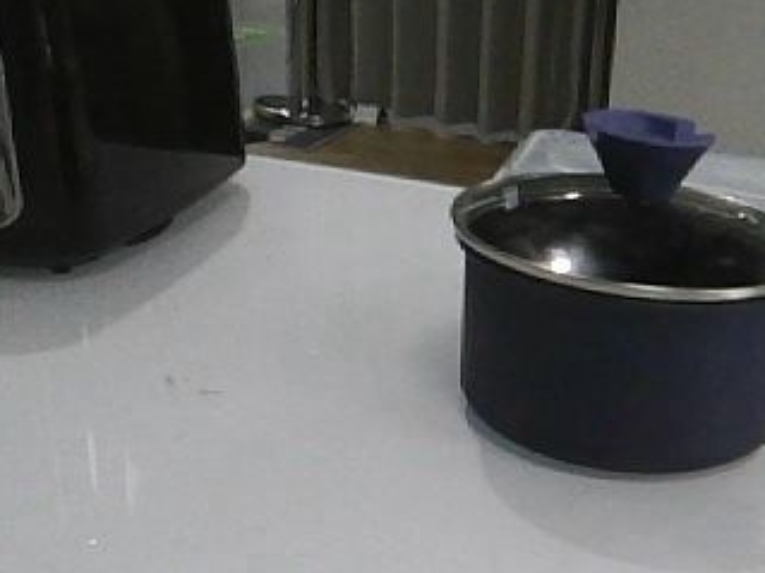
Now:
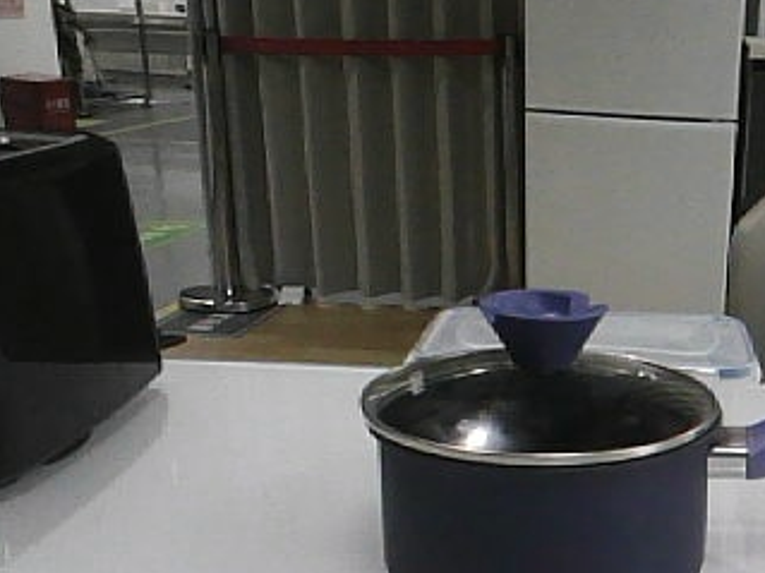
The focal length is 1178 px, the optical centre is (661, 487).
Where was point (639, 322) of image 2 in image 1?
[736, 165]
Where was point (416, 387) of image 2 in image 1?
[509, 202]
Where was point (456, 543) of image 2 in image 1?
[536, 368]
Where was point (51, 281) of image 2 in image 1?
[142, 55]
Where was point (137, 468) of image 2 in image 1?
[216, 261]
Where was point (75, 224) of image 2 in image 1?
out of view
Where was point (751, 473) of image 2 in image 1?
out of view
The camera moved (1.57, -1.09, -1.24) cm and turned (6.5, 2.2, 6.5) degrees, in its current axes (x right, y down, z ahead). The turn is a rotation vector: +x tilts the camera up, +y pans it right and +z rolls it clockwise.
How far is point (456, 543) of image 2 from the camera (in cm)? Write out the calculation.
In image 1: (536, 368)
Lens distortion: small
Corrected for the turn = (536, 368) rotated by (-6.5, -2.2, -6.5) degrees = (486, 519)
Shift in x = 486 - 456 = 30 px
Pixels from centre = 486 - 661 = -175 px
Depth = (focal length * move right - pixels from centre * move ahead) / shift = (1178 * 1.57 - (-175) * (-1.24)) / 30 = (1849.46 - 217) / 30 = 1632.46 / 30 = 54.4 cm
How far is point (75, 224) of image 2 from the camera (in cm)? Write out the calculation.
In image 1: out of view, so can't triangulate
Depth by eye ~ 75.5 cm
